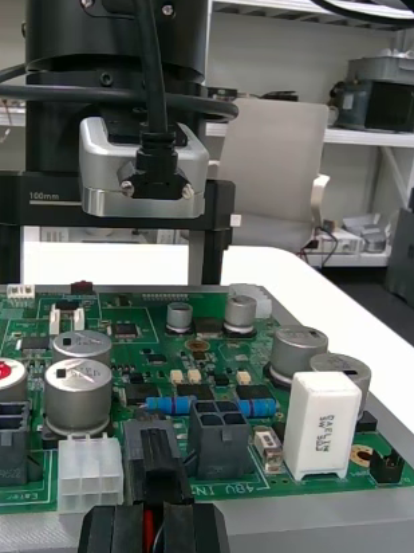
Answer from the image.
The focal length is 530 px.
As the crow flies, the small black plug located at <153, 475> to the spot at <252, 211> is 2245 mm.
As the crow flies, the spot at <70, 11> to the spot at <312, 361> is 171 mm.
As the crow flies, the spot at <386, 466> to the spot at <311, 340> is 53 mm.
